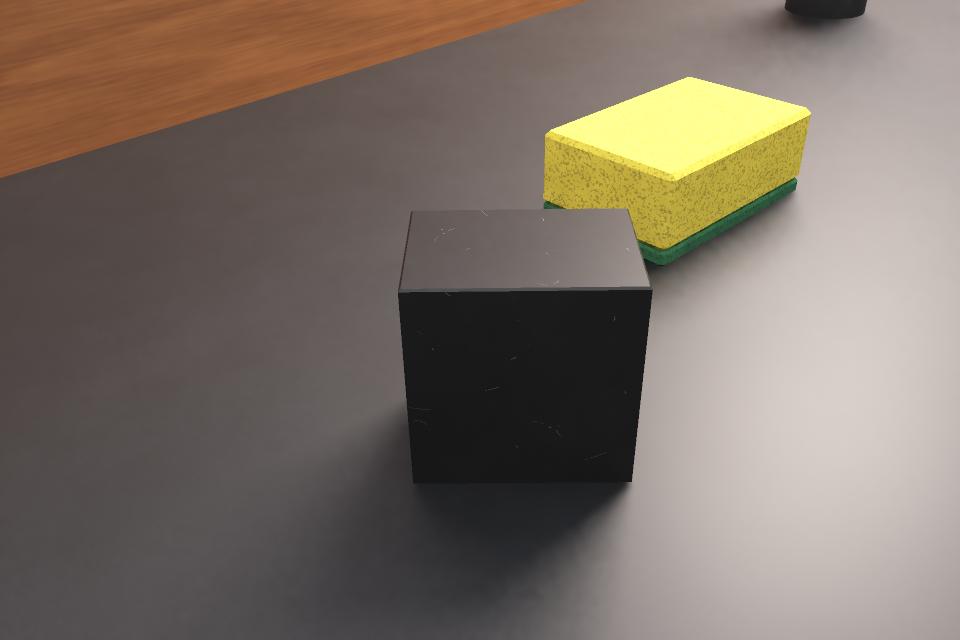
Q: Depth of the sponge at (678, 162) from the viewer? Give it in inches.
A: about 12.4 inches
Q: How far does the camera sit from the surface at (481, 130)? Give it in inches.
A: about 17.5 inches
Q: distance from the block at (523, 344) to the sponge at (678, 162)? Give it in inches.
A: about 5.5 inches
